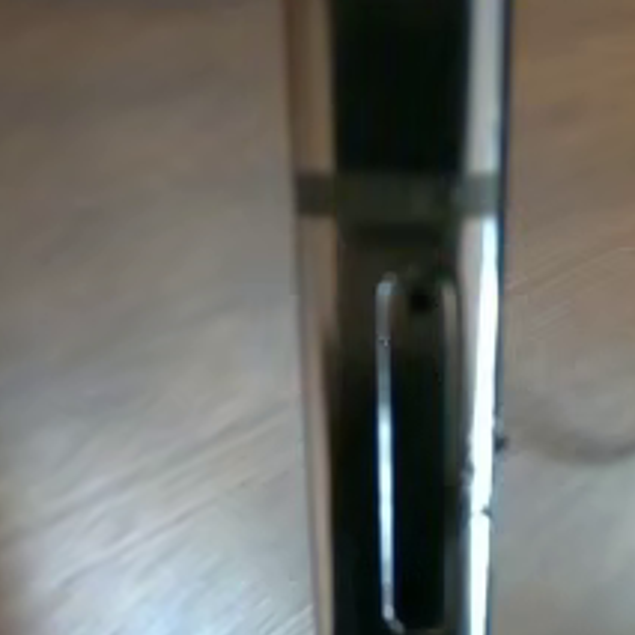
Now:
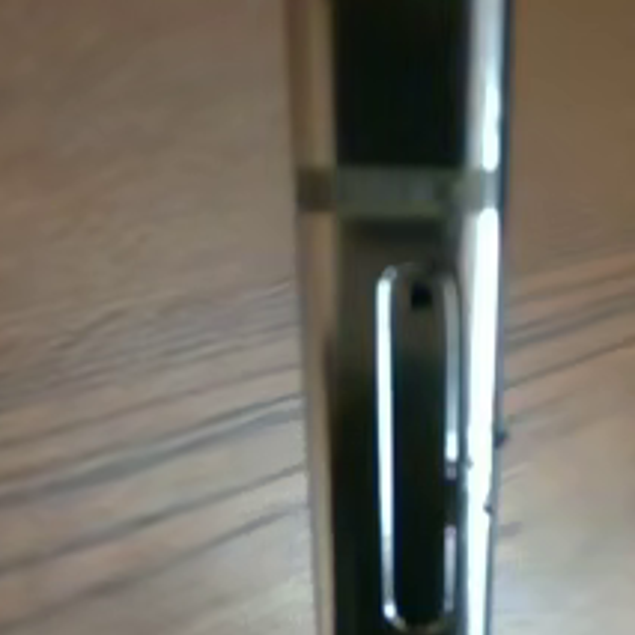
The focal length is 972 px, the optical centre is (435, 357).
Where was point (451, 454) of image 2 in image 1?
moved
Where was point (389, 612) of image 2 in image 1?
moved
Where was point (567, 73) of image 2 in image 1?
out of view
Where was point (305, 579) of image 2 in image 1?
hidden
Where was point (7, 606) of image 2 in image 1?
out of view
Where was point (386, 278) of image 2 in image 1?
moved
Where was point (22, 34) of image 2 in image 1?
out of view
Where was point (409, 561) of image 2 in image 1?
on the gripper
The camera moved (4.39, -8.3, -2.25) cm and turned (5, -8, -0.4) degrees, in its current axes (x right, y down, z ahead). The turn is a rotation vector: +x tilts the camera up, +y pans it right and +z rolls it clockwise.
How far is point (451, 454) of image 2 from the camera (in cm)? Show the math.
Match in image 1: it moved, so can't triangulate
Depth ≈ 6.0 cm
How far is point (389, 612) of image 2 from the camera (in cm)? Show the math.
Match in image 1: it moved, so can't triangulate
Depth ≈ 6.2 cm
